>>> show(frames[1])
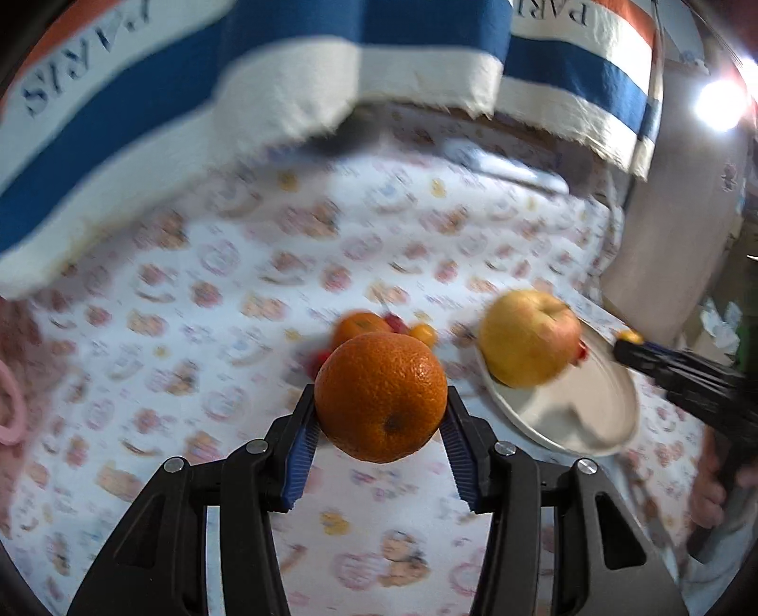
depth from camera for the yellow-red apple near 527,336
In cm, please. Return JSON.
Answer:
{"estimate_cm": 18.8}
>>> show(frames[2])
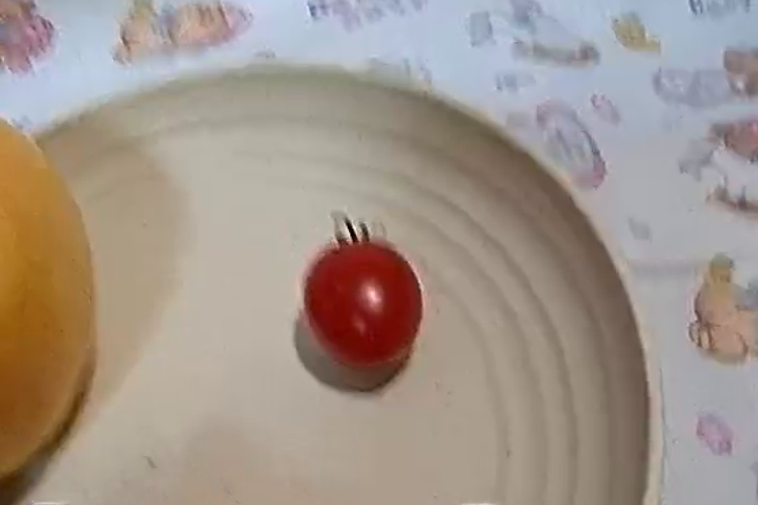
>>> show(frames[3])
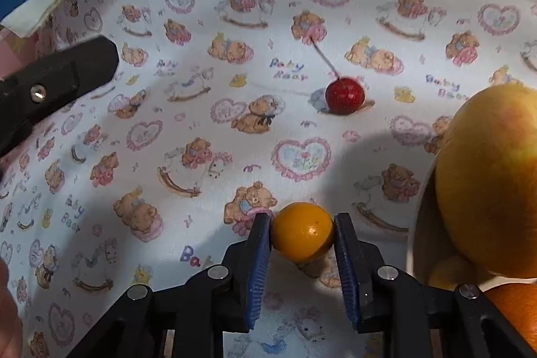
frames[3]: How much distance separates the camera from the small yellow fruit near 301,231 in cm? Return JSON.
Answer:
{"estimate_cm": 10.4}
